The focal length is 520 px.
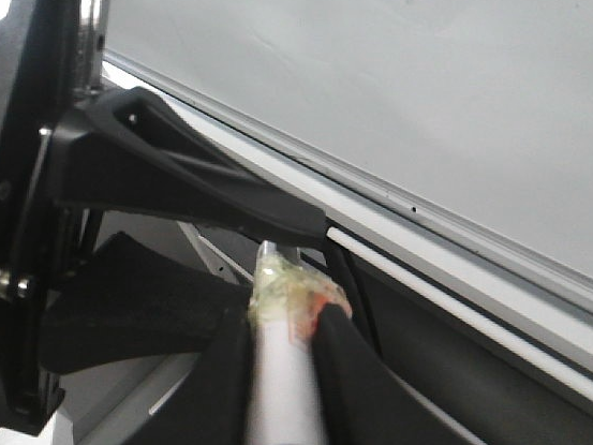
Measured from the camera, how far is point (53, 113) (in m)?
0.138

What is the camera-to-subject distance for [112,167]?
132 millimetres

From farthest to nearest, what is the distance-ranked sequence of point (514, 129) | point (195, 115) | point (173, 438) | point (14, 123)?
point (195, 115)
point (514, 129)
point (14, 123)
point (173, 438)

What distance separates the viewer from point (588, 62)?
0.168 meters

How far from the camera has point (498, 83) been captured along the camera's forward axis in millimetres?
199

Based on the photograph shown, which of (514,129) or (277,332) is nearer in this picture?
(277,332)

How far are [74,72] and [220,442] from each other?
0.112 m

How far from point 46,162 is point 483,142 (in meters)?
0.172

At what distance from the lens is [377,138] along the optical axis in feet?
0.938

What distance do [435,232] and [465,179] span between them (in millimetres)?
59

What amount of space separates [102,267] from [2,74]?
0.063 m

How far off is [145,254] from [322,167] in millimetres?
207

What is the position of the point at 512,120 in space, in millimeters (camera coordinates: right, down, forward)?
(84, -40, 207)

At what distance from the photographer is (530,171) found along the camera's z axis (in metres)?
0.219

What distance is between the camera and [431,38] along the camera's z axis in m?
0.208

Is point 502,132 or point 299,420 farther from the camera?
point 502,132

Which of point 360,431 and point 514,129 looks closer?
point 360,431

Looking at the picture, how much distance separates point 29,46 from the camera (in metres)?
0.126

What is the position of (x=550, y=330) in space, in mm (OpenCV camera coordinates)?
(135, 57, 288)

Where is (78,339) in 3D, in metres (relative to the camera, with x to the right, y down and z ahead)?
(-0.065, 0.035, 0.157)

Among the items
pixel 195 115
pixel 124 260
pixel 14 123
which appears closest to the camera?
pixel 14 123

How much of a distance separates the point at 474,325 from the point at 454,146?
169 mm

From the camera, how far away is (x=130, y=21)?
0.446 m
